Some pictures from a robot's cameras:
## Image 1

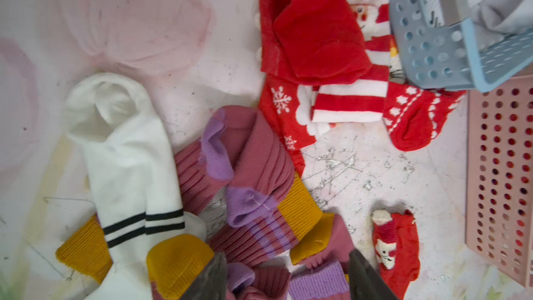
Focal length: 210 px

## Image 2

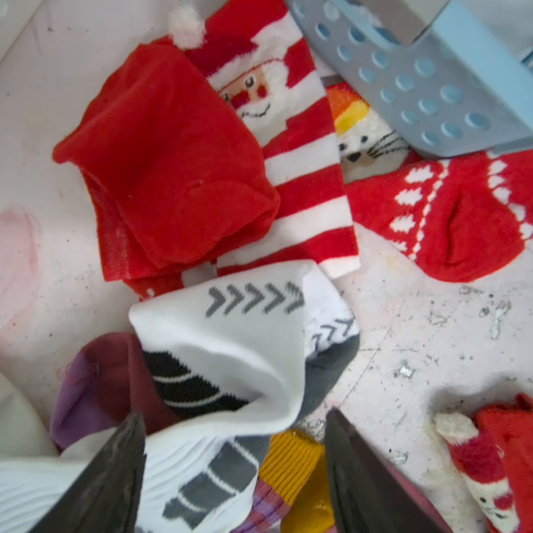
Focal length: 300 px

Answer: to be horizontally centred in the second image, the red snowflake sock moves left.
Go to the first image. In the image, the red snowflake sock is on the right.
